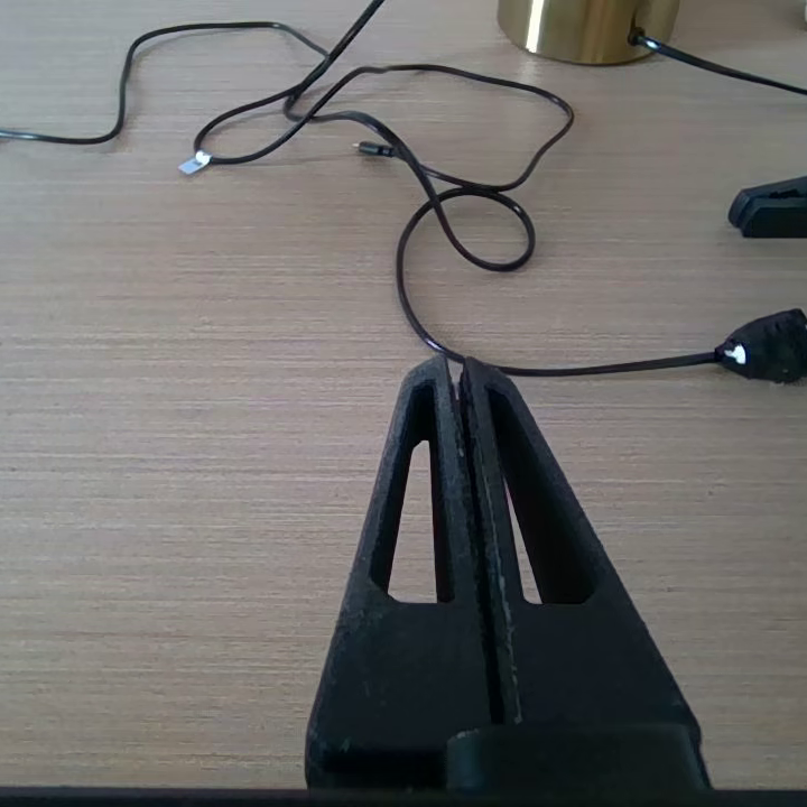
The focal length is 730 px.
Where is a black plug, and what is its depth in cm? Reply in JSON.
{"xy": [773, 351], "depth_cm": 33.5}
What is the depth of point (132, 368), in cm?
34.3
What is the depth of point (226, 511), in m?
0.30
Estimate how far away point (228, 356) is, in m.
0.35
